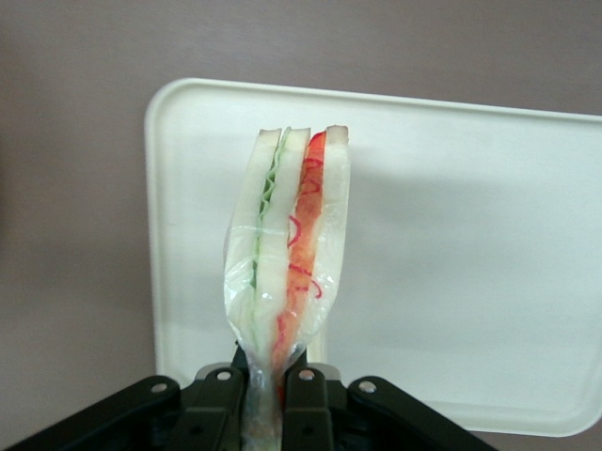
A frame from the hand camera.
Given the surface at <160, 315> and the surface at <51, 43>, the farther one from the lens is the surface at <160, 315>.
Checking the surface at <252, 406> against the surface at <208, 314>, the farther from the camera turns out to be the surface at <208, 314>.
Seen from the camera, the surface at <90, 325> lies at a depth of 30.7 centimetres.
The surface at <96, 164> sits 26.5 centimetres from the camera.
